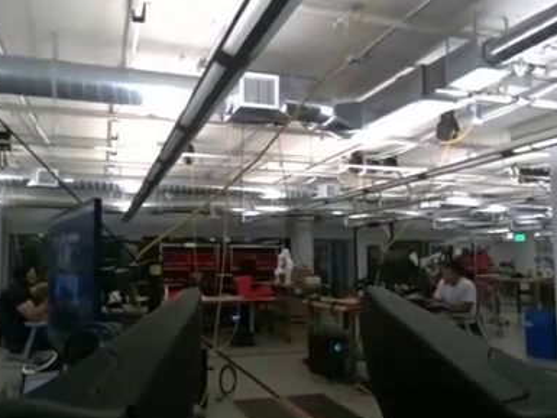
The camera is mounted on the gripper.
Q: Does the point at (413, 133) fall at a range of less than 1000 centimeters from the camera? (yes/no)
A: Yes
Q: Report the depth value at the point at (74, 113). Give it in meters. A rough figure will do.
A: Maybe 4.77 meters.
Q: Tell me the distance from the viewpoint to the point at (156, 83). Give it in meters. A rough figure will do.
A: Depth: 3.73 meters.
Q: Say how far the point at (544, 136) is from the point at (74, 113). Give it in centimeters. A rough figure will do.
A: Around 502 centimeters, point to point.
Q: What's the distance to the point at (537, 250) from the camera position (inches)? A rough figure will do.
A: 254 inches.
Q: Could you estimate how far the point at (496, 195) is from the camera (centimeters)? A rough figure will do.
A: 648 centimeters from the camera.
